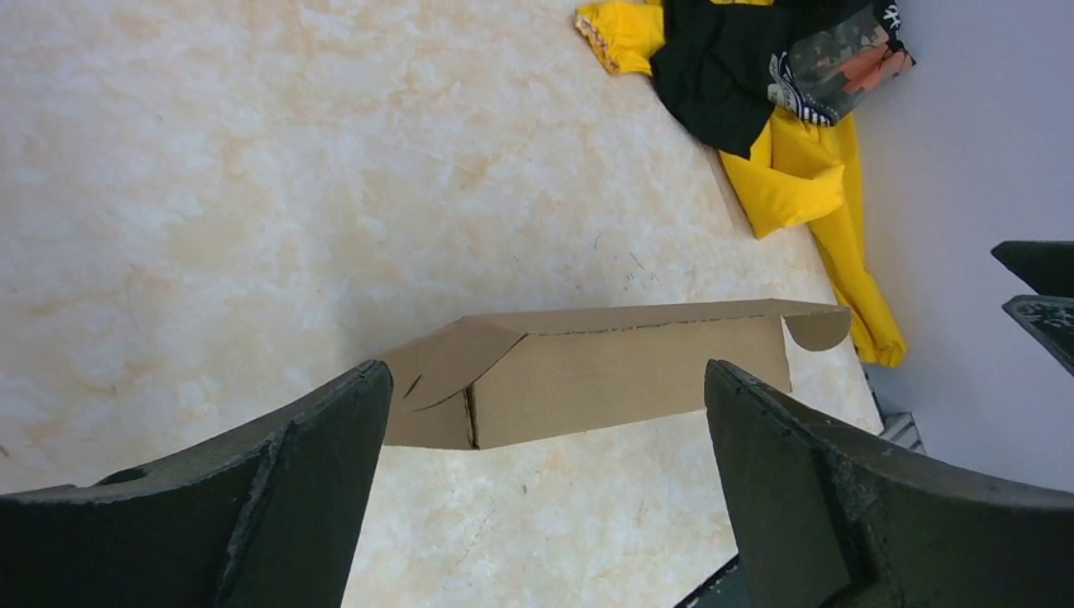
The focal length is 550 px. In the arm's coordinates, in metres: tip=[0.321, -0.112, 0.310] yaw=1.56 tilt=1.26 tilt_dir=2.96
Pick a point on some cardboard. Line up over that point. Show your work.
Cardboard: at (516, 376)
Going straight down, the gripper lands at: (344, 451)
Gap right in the picture: about 0.046 m
Gap up in the picture: about 0.026 m
Picture right, in the arm's axes = (cos(yaw), sin(yaw)) = (cos(1.56), sin(1.56)) = (0.011, 1.000)
Picture up, in the arm's axes = (-sin(yaw), cos(yaw)) = (-1.000, 0.011)
Move = gap right * picture right + gap up * picture up = 0.046 * (0.011, 1.000) + 0.026 * (-1.000, 0.011) = (-0.025, 0.046) m
Target = tip + move = (0.321, -0.112) + (-0.025, 0.046) = (0.296, -0.066) m
Distance to move = sqrt((-0.025)^2 + 0.046^2) = 0.052 m
Lined up before the move (within 0.02 m)? 0.052 >= 0.02, so no
